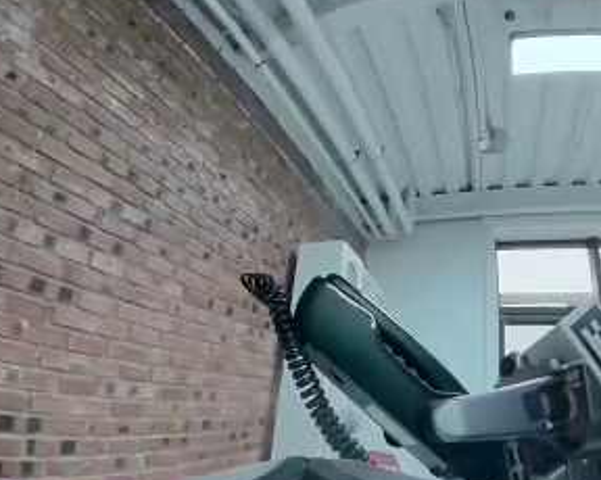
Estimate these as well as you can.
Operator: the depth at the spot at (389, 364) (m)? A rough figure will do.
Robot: Its depth is about 0.18 metres.
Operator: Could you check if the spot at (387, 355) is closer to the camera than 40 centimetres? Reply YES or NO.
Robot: YES
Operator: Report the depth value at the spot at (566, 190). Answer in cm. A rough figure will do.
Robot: 228 centimetres from the camera.
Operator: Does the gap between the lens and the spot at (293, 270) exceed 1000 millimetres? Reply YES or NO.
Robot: YES
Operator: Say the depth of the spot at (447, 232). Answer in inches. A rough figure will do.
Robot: Close to 106 inches.
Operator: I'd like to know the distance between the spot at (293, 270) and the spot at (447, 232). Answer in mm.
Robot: I get 1653 millimetres.
